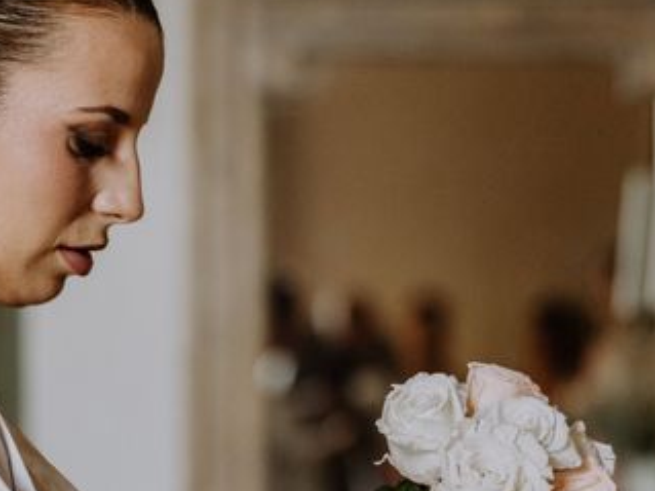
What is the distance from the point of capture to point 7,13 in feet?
4.34

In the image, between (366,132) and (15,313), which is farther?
(366,132)

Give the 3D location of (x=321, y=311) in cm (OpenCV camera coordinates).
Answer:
(-3, 30, 767)

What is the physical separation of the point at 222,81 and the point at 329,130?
3.77 meters

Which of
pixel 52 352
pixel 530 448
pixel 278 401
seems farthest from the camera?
pixel 278 401

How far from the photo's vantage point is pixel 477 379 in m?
1.47

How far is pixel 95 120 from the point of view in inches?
52.1

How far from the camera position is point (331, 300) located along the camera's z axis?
771cm

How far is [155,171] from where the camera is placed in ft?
13.8

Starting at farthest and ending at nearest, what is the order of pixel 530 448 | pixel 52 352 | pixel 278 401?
pixel 278 401, pixel 52 352, pixel 530 448

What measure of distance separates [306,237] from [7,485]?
22.1 feet

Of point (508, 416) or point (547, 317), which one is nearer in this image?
point (508, 416)

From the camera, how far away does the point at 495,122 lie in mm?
7652

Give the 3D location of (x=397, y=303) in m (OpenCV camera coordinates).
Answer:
(0.31, 0.26, 7.59)

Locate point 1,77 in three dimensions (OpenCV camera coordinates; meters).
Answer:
(-0.25, -0.13, 1.31)

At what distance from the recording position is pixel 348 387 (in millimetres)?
7147

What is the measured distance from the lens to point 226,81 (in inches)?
168

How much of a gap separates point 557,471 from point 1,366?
299 centimetres

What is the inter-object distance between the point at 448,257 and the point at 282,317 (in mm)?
1053

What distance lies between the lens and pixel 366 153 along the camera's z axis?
26.0ft

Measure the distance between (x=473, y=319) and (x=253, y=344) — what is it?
3363 millimetres

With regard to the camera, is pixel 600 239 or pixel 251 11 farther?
pixel 600 239

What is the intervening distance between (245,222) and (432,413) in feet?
9.32
